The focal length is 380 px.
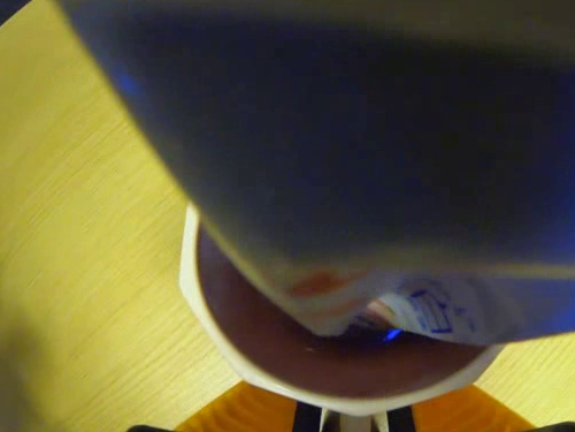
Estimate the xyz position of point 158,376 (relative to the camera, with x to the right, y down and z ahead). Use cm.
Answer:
(-7.1, 9.5, 17.0)

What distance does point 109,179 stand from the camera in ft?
0.654

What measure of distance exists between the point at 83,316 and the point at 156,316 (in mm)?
53

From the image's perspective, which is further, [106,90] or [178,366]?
[106,90]

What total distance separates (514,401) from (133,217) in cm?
23.2

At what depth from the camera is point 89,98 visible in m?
0.219

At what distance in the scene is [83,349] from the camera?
0.180 meters

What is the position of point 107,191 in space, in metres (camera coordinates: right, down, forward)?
(-0.106, -0.014, 0.198)

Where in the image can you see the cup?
(257, 362)

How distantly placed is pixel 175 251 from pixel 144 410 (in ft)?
0.344

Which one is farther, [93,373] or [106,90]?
[106,90]

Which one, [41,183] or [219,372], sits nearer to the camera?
[219,372]

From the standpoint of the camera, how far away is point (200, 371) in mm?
167

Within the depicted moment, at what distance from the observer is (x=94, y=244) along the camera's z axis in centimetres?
19.2

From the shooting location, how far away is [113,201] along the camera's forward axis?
196 mm

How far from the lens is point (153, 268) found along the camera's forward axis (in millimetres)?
183

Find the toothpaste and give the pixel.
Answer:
(418,143)

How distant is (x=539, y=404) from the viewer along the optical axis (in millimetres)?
138

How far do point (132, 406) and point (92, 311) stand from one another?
0.063m
